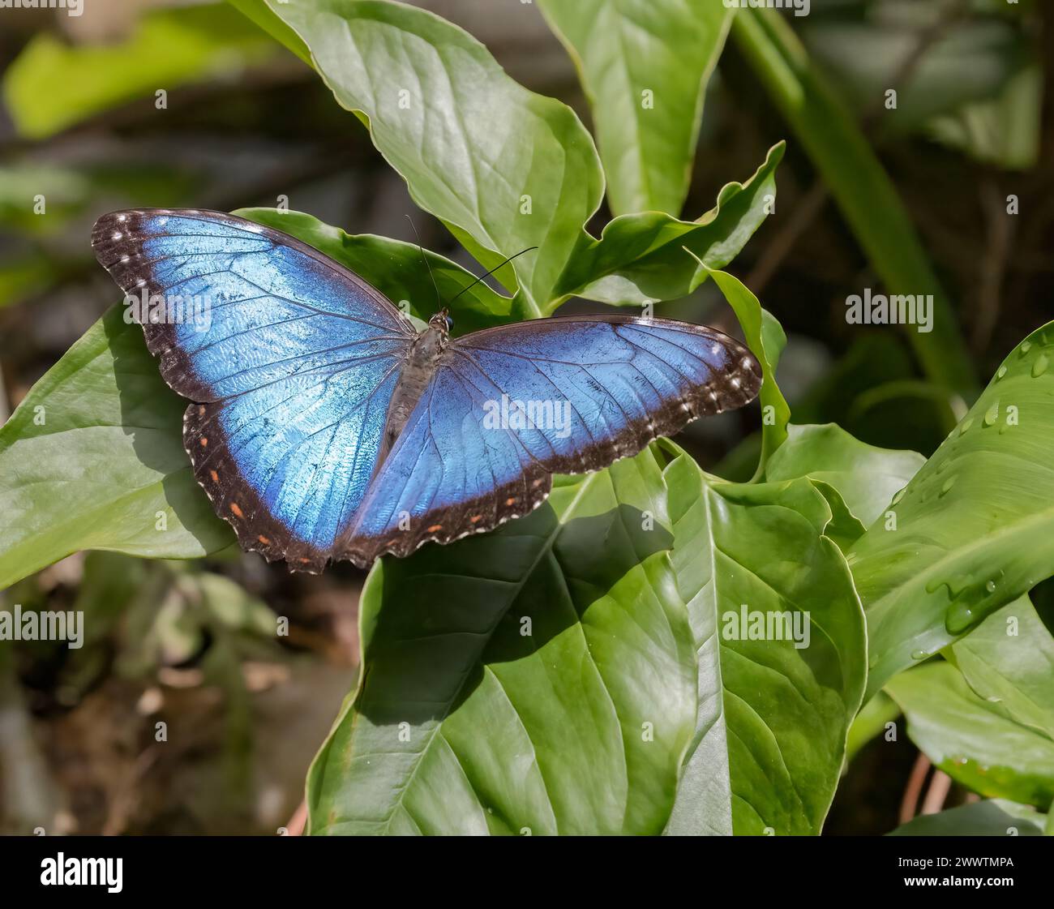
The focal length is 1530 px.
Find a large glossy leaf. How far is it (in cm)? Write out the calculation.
Pixel: (520, 678)
Edge pixels: (330, 833), (671, 539)
Size in pixels = √((671 - 330)² + (833 - 539)²) = 450 px
Actual size ≈ 6.7 cm
Distance from the camera = focal length · actual size / size in pixels = 1530 · 6.7 / 450 = 22.8 cm
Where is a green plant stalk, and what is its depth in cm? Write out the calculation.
Pixel: (856, 186)
Edge pixels: (751, 10), (976, 396)
Size in pixels = √((976 - 751)² + (396 - 10)²) = 447 px
Actual size ≈ 9.4 cm
Distance from the camera = focal length · actual size / size in pixels = 1530 · 9.4 / 447 = 32.2 cm
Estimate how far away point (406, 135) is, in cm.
25.2
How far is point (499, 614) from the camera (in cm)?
23.3
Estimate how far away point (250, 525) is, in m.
0.234
